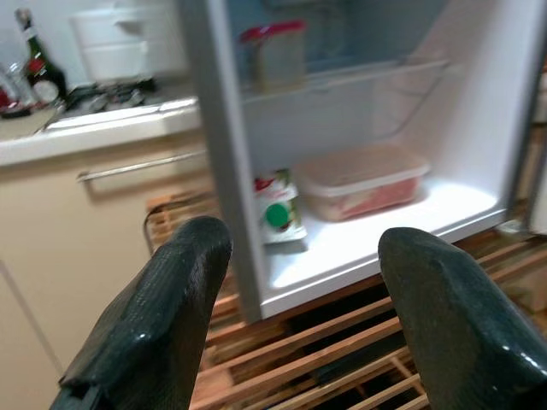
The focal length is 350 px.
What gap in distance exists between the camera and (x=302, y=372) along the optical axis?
13.47 inches

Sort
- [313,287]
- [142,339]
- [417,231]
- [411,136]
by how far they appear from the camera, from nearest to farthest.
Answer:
[142,339] → [417,231] → [313,287] → [411,136]

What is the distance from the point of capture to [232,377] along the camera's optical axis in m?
0.346

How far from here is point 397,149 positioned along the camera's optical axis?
575 millimetres

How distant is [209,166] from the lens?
0.999 ft

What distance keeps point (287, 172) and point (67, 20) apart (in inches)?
36.42

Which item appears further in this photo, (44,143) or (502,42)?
(44,143)

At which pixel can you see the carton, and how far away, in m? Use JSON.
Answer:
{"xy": [278, 208], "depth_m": 0.436}

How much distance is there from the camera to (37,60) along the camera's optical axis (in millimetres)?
911

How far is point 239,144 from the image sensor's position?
12.17 inches

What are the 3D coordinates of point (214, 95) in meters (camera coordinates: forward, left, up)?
(0.282, 0.049, 0.089)

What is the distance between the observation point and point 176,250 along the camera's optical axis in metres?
0.074

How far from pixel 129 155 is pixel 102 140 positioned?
55 millimetres

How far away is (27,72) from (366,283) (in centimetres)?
100.5

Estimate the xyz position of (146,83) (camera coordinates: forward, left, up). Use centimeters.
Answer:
(85.2, 31.6, 30.0)

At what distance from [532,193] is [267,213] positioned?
33.7cm

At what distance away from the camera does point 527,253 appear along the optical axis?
0.461 m
